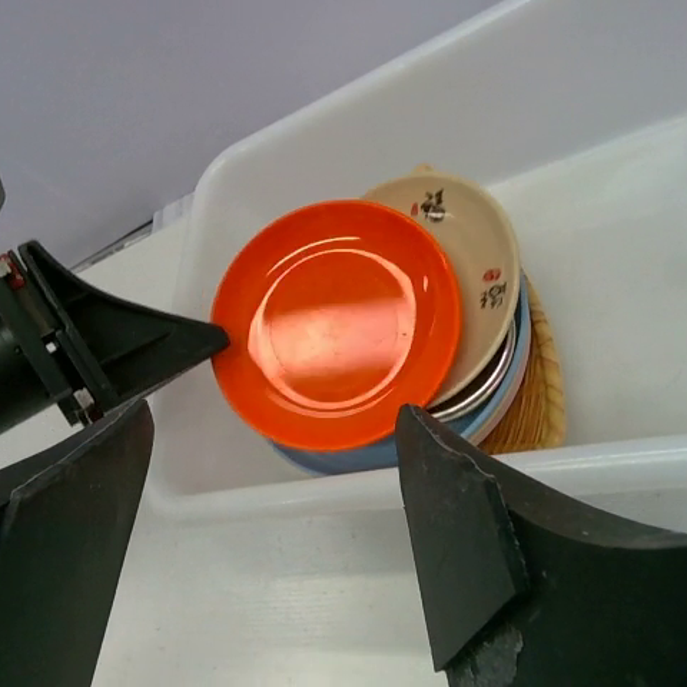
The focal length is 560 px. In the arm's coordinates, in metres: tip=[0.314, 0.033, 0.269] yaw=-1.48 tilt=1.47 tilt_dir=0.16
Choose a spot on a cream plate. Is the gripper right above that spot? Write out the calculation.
Cream plate: at (475, 244)
Going straight down, the gripper lands at: (535, 570)
Error right in the image: about 0.031 m (as if seen from straight overhead; perspective puts the point's pixel left of the landing spot)
Error up in the image: about 0.152 m
Image right, in the arm's axes = (cos(yaw), sin(yaw)) = (cos(-1.48), sin(-1.48)) = (0.091, -0.996)
Image up, in the arm's axes = (-sin(yaw), cos(yaw)) = (0.996, 0.091)
Move = error right * image right + error up * image up = 0.031 * (0.091, -0.996) + 0.152 * (0.996, 0.091) = (0.154, -0.017) m
Target = tip + move = (0.314, 0.033) + (0.154, -0.017) = (0.468, 0.016) m
Length of the move = sqrt(0.154^2 + (-0.017)^2) = 0.155 m
Lined up (within 0.02 m)? 0.155 >= 0.02, so no
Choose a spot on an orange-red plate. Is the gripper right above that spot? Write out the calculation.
Orange-red plate: at (337, 324)
Going straight down, the gripper lands at: (535, 570)
Error right in the image: about -0.055 m
Error up in the image: about 0.125 m
Image right, in the arm's axes = (cos(yaw), sin(yaw)) = (cos(-1.48), sin(-1.48)) = (0.091, -0.996)
Image up, in the arm's axes = (-sin(yaw), cos(yaw)) = (0.996, 0.091)
Move = error right * image right + error up * image up = -0.055 * (0.091, -0.996) + 0.125 * (0.996, 0.091) = (0.119, 0.066) m
Target = tip + move = (0.314, 0.033) + (0.119, 0.066) = (0.433, 0.099) m
Length of the move = sqrt(0.119^2 + 0.066^2) = 0.136 m
Lined up (within 0.02 m)? 0.136 >= 0.02, so no
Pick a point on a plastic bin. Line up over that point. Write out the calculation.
Plastic bin: at (339, 495)
Going straight down, the gripper lands at: (535, 570)
Error right in the image: about -0.056 m
Error up in the image: about 0.021 m
Image right, in the arm's axes = (cos(yaw), sin(yaw)) = (cos(-1.48), sin(-1.48)) = (0.091, -0.996)
Image up, in the arm's axes = (-sin(yaw), cos(yaw)) = (0.996, 0.091)
Move = error right * image right + error up * image up = -0.056 * (0.091, -0.996) + 0.021 * (0.996, 0.091) = (0.016, 0.058) m
Target = tip + move = (0.314, 0.033) + (0.016, 0.058) = (0.330, 0.091) m
Length of the move = sqrt(0.016^2 + 0.058^2) = 0.060 m
Lined up already (within 0.02 m)? 0.060 >= 0.02, so no
